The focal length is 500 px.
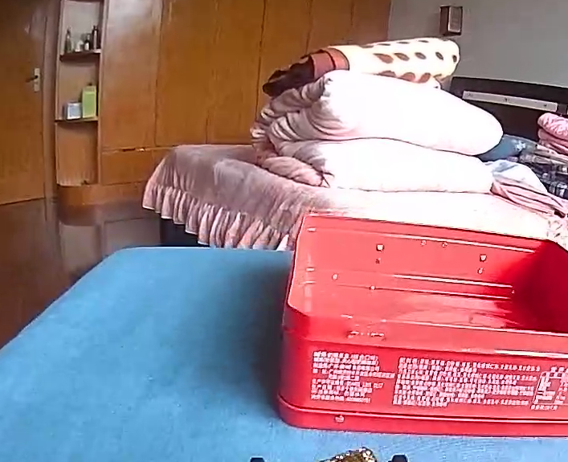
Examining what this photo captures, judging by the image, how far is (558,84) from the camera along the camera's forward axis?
8.507 ft

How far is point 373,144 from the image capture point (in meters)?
1.29

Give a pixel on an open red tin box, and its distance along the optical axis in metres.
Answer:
(476, 379), 0.235 metres

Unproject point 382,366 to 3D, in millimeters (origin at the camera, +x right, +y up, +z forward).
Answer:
(49, -67, 238)

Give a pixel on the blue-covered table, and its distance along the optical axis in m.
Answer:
(134,375), 0.297 m

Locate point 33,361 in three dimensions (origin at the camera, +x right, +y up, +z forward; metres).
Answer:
(-0.178, -0.081, 0.306)

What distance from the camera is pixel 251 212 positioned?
1456mm

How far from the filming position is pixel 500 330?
22.8 cm

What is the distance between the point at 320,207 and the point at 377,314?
2.528 ft

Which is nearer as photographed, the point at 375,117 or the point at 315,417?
the point at 315,417

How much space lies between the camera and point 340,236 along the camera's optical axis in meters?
0.45

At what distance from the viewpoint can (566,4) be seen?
2.47 m

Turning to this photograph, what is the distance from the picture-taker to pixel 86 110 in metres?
3.22

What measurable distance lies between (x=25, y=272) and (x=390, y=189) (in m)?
1.67

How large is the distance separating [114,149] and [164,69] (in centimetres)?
65.2

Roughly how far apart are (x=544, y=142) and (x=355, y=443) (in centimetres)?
196.5

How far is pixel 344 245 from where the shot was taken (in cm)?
45.5

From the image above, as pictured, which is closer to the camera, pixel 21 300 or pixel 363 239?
pixel 363 239

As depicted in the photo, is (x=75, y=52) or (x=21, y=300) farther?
(x=75, y=52)
